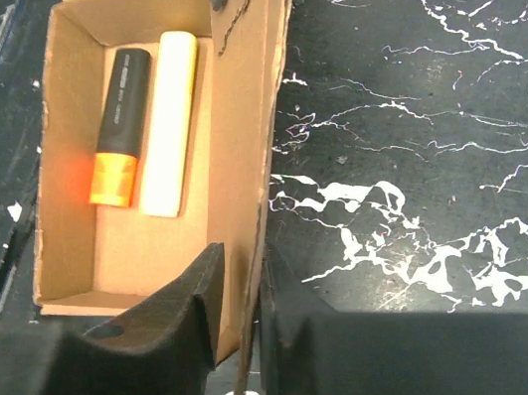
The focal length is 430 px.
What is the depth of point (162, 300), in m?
0.093
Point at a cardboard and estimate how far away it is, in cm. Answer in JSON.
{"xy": [112, 252], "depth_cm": 27.8}
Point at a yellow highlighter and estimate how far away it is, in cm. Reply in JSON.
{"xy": [162, 180], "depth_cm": 26.6}
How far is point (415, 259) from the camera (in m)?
0.252
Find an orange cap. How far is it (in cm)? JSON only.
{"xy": [115, 167], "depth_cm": 27.1}
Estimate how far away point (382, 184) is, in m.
0.264
